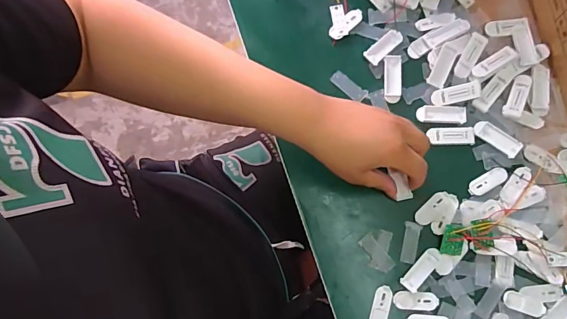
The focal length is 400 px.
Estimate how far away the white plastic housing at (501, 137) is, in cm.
48.3
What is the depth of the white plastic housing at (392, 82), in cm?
49.8
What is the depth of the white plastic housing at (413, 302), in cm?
45.8
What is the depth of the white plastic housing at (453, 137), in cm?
48.7
